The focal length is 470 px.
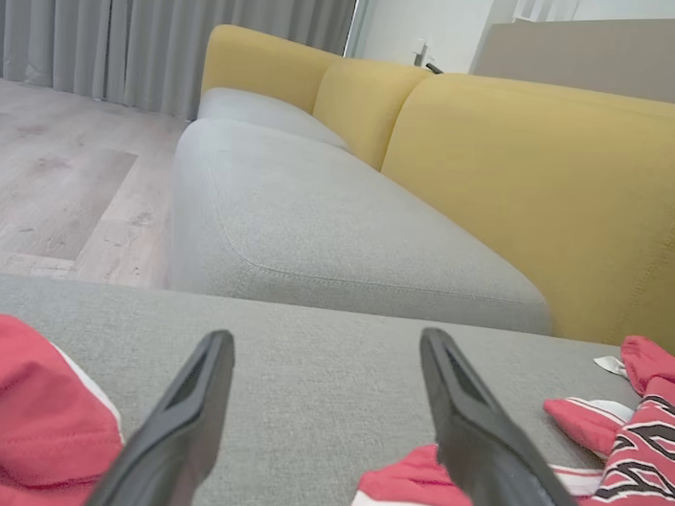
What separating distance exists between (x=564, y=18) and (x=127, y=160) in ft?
5.93

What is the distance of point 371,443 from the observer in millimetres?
248

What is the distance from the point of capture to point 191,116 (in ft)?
11.20

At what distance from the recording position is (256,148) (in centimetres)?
108.6

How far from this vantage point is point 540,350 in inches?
17.96

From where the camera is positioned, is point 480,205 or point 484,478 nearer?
point 484,478

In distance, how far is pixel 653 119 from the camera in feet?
2.53

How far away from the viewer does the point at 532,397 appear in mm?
344

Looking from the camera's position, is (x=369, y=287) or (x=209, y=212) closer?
(x=369, y=287)

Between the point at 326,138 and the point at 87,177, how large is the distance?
2.940ft

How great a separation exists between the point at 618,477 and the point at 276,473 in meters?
0.17

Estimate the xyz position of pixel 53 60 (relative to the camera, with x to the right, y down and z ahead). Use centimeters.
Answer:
(-185.7, -125.6, 310.1)

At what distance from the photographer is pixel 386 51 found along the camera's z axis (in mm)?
2753

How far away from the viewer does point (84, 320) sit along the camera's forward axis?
11.55 inches

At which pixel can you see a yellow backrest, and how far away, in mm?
[573, 181], 850 mm

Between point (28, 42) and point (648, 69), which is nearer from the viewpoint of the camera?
point (648, 69)

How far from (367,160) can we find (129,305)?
1.53 metres

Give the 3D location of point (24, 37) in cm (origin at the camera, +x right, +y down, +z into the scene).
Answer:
(-199.0, -137.1, 301.1)
